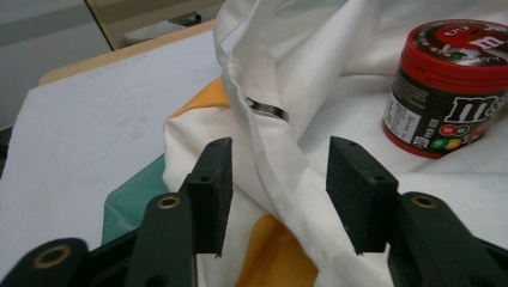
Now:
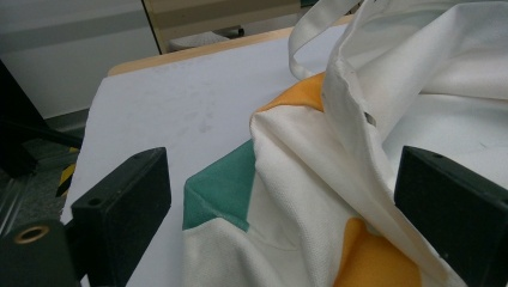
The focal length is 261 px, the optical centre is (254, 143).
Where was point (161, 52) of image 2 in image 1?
[112, 48]
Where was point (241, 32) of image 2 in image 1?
[198, 19]
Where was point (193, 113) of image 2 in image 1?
[126, 119]
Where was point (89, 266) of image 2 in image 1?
on the gripper
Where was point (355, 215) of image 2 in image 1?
[269, 212]
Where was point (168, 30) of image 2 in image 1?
[116, 24]
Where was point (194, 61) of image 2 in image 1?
[129, 61]
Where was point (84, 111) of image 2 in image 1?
hidden
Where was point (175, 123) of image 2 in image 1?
[107, 133]
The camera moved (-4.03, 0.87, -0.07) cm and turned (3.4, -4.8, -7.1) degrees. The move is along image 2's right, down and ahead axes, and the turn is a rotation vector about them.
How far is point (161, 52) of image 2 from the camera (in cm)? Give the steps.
In image 1: (112, 48)
Lens distortion: small
Corrected for the turn = (112, 48) rotated by (-3.4, 4.8, 7.1) degrees = (153, 54)
Disparity in x = 153 - 161 = -8 px, too small to triangulate
Depth by eye ≈ 131.2 cm
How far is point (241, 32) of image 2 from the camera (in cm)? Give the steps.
In image 1: (198, 19)
Lens distortion: small
Corrected for the turn = (198, 19) rotated by (-3.4, 4.8, 7.1) degrees = (236, 34)
Disparity in x = 236 - 241 = -5 px, too small to triangulate
Depth by eye ≈ 198.9 cm
